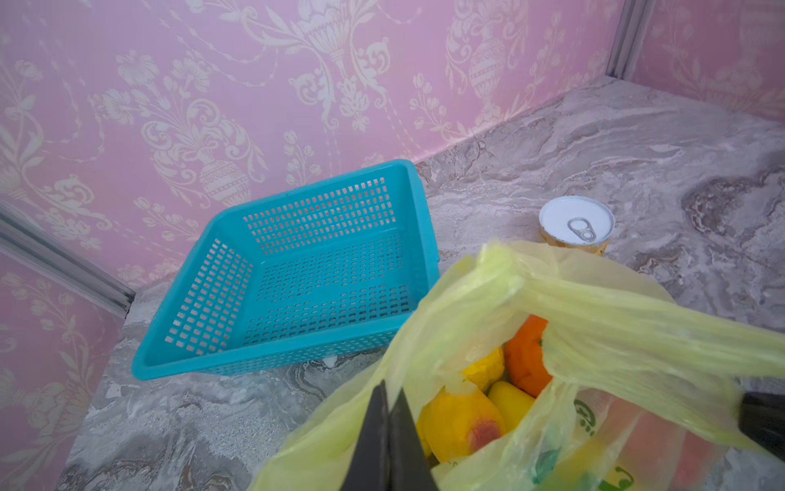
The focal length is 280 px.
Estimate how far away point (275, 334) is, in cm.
40.6
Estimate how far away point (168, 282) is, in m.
0.560
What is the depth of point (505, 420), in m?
0.223
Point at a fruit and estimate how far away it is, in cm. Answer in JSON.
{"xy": [530, 377], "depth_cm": 24.1}
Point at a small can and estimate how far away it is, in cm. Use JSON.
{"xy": [576, 220], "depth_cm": 32.3}
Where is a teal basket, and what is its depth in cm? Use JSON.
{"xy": [309, 271], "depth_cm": 47.0}
